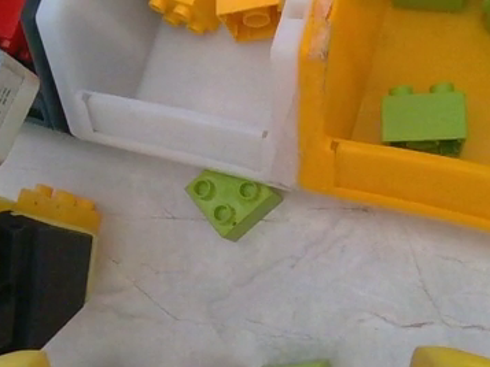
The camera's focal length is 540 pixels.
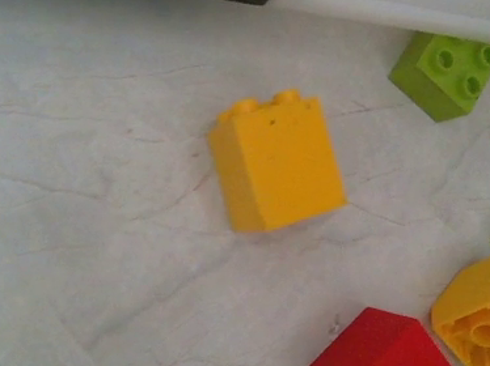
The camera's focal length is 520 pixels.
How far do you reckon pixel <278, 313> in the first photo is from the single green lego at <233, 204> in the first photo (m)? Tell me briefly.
The distance is about 0.054 metres.
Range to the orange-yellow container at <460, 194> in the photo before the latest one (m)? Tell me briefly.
The depth is 0.199 metres.
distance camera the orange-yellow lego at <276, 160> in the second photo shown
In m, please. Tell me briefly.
That's 0.166 metres.
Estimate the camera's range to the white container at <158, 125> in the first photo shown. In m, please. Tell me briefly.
It's 0.244 metres away.
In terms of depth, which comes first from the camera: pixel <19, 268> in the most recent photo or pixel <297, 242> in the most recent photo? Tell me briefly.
Looks like pixel <19, 268> in the most recent photo.
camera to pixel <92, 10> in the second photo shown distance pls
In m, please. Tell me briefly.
0.181 metres or so.
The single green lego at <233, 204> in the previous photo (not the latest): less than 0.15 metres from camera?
No.
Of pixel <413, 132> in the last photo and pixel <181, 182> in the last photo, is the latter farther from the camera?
No.
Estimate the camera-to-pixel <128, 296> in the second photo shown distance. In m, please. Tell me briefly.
Looks like 0.177 metres.
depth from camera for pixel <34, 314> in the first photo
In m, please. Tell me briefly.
Somewhere near 0.214 metres.
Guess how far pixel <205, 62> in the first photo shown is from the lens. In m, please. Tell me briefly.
Pixel <205, 62> in the first photo shown sits about 0.288 metres away.
